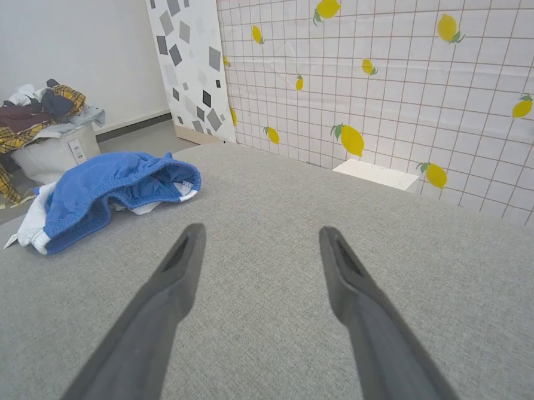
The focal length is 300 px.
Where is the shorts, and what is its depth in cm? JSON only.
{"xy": [108, 193], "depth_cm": 32.6}
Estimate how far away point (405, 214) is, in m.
0.31
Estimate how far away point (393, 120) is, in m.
0.80
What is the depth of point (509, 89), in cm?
59.8
